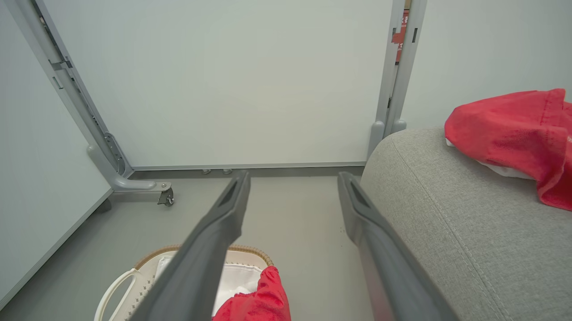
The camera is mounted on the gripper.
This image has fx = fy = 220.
Which would the camera see as farther away: point <128, 167> or point <118, 257>?
A: point <128, 167>
B: point <118, 257>

A

Report the depth value at point <287, 169>.
A: 158.3 cm
B: 91.1 cm

B

How big is the depth gap between point <117, 56> and point <524, 156>?
A: 23.0 cm
B: 40.2 cm
C: 13.2 cm

B

Tell me the distance from the camera to point <116, 144>.
A: 51.3 cm
B: 81.4 cm

B

